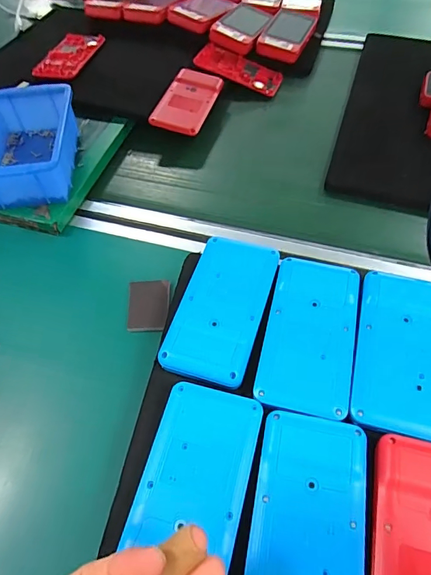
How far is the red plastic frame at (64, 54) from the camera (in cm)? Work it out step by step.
Opposite edges: (32, 75), (104, 37)
Actual size ≈ 11.4 cm
Size in pixels = √((104 - 32)² + (75 - 37)²) = 81 px
Focal length ≈ 410 px
Distance from the camera = focal length · actual size / size in pixels = 410 · 11.4 / 81 = 57.7 cm
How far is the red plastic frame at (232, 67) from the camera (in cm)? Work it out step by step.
Opposite edges: (197, 53), (279, 87)
Actual size ≈ 12.4 cm
Size in pixels = √((279 - 197)² + (87 - 53)²) = 89 px
Distance from the camera = focal length · actual size / size in pixels = 410 · 12.4 / 89 = 57.1 cm
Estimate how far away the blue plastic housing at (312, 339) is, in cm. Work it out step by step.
Opposite edges: (327, 264), (298, 413)
Actual size ≈ 10.8 cm
Size in pixels = √((327 - 298)² + (413 - 264)²) = 152 px
Distance from the camera = focal length · actual size / size in pixels = 410 · 10.8 / 152 = 29.1 cm
